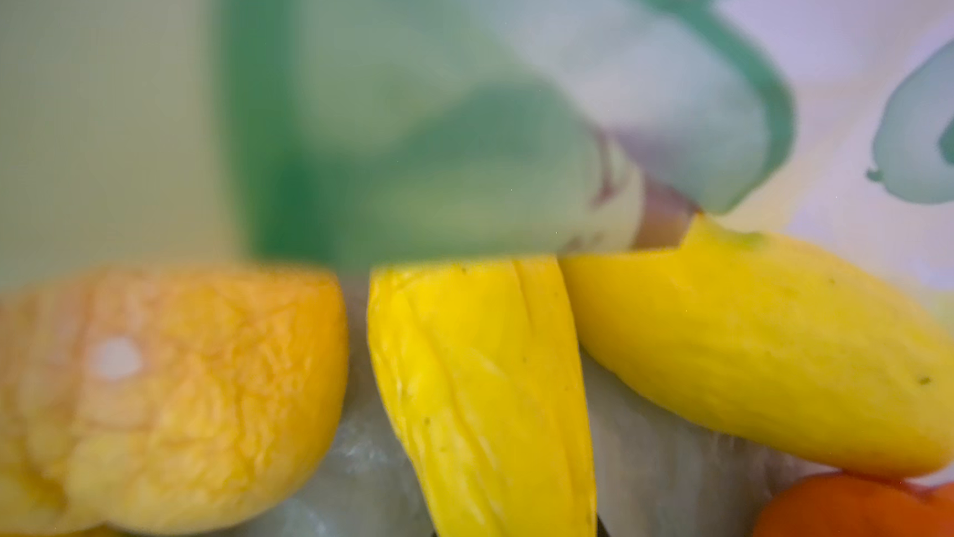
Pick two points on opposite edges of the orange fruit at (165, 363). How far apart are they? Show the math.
Actual size ≈ 4.0 cm
Edge pixels: (165, 267), (165, 535)
Apparent size = 535 - 267 = 268 px
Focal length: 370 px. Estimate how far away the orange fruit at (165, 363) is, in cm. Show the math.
Distance = focal length × actual size / apparent size = 370 × 4.0 / 268 = 5.5 cm
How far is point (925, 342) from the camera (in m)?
0.092
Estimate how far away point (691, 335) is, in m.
0.090
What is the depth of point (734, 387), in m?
0.091
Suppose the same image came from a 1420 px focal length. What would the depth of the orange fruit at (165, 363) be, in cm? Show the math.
Distance = focal length × actual size / apparent size = 1420 × 4.0 / 268 = 21.2 cm
